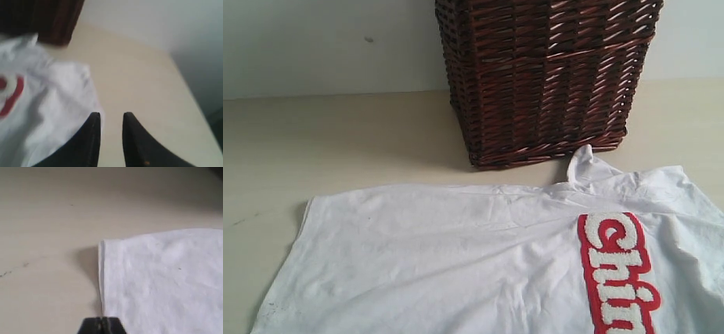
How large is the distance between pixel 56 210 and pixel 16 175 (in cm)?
10.5

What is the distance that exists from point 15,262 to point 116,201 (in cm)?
18.0

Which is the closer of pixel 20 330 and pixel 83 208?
pixel 20 330

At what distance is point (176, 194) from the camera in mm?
487

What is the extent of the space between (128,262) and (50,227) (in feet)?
0.365

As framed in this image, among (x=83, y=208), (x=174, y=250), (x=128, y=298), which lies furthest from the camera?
(x=83, y=208)

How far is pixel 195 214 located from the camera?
1.480 feet

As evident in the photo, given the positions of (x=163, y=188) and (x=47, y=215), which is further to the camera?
(x=163, y=188)

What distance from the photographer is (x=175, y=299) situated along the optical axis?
1.062 feet

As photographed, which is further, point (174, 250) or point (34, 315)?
point (174, 250)

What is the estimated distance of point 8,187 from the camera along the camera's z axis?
0.448m

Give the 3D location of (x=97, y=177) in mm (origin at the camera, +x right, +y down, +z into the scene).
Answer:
(-22, -115, 498)

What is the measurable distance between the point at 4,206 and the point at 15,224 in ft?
0.130

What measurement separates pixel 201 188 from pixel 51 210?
0.798 feet

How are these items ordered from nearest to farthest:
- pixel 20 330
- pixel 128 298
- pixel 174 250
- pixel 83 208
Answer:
pixel 20 330 → pixel 128 298 → pixel 174 250 → pixel 83 208

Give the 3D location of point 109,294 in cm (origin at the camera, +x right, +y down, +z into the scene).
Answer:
(-0.2, 4.5, 32.3)

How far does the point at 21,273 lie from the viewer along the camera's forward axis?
0.330m

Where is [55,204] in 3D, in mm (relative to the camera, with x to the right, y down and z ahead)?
(-77, -64, 431)

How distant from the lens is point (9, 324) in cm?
28.3

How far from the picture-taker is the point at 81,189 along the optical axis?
466 millimetres

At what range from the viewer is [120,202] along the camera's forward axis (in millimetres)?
452

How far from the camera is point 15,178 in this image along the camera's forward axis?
0.467 meters

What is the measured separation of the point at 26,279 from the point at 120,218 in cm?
15.9
